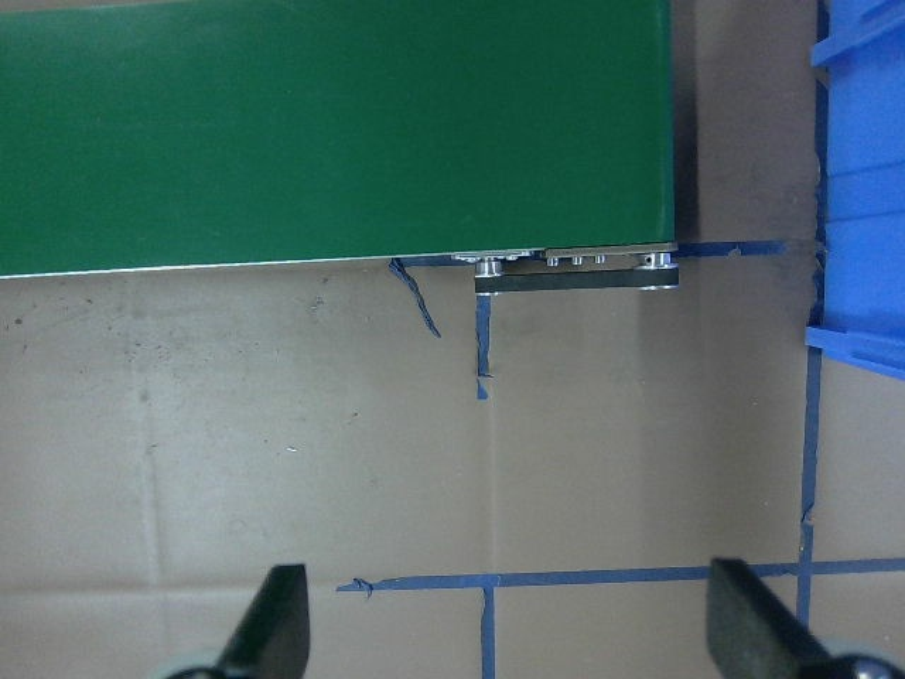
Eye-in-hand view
Input: Is 0.2 m more than the distance from the fingertips to the blue bin near column 863, row 53?
A) No
B) Yes
Output: A
